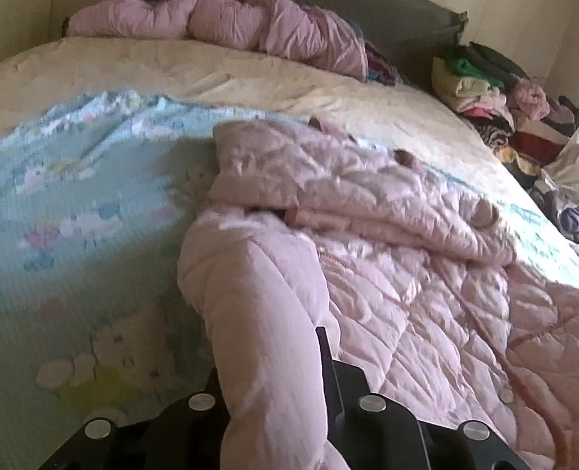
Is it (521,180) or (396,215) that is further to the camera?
(521,180)

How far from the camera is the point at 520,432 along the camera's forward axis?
0.220 m

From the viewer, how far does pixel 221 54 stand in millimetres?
1150

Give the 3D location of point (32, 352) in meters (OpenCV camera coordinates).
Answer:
(-0.199, 0.087, 0.193)

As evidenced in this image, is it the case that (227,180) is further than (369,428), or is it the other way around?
(227,180)

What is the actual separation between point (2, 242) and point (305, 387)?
356 millimetres

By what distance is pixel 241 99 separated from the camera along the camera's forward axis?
0.748m

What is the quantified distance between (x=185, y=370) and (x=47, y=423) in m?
0.117

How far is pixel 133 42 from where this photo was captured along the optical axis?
3.591 ft

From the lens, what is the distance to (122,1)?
1065mm

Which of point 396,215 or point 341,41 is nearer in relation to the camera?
point 396,215

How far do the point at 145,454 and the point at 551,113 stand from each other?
2280 mm

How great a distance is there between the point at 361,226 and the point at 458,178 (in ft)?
1.775

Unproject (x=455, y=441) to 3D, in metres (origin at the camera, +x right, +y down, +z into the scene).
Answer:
(0.037, 0.045, 0.058)

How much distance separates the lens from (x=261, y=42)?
126.6 cm

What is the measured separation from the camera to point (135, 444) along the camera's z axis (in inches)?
2.36

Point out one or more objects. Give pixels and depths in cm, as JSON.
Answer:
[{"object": "blue-green cartoon-print blanket", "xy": [11, 248], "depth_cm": 25.6}, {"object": "pink quilted padded jacket", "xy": [407, 259], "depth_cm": 37.7}]

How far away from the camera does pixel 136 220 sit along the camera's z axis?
34.0 centimetres
